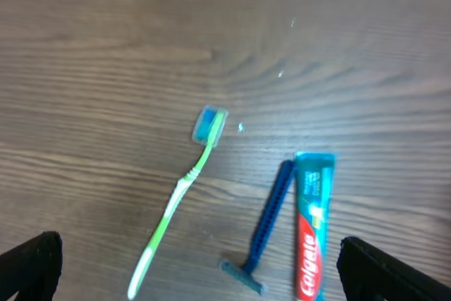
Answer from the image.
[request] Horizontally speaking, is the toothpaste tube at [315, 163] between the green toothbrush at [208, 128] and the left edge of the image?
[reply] no
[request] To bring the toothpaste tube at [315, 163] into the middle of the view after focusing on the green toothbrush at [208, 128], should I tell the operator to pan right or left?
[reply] right
